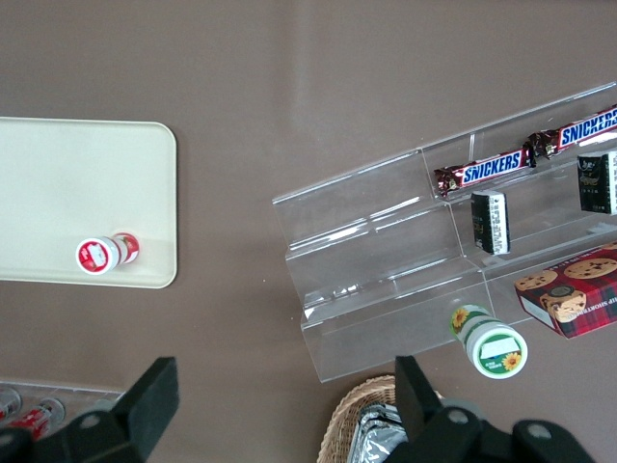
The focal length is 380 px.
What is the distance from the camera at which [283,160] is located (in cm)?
58.1

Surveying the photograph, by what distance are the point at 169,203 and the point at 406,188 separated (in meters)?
0.367

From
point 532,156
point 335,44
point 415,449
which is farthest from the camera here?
point 335,44

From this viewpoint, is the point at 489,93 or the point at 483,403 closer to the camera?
the point at 489,93

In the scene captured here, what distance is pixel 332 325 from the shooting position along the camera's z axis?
0.577 meters

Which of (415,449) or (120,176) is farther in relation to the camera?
(120,176)

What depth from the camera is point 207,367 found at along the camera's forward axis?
634mm

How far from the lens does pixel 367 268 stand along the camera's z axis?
595 mm

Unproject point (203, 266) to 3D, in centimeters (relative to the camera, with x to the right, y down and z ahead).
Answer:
(-17.6, 6.1, 61.0)

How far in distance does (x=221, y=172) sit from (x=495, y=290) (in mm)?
421

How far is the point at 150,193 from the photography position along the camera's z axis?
0.599m

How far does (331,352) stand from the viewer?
0.517m

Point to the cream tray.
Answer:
(58, 184)

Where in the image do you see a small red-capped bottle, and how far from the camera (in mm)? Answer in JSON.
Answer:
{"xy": [104, 254], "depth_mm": 524}

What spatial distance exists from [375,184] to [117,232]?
0.412m

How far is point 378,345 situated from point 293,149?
30.7cm

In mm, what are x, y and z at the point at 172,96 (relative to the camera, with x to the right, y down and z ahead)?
(-214, -198, 578)

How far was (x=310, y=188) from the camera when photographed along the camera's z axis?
0.582m

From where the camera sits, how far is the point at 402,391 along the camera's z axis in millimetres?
130
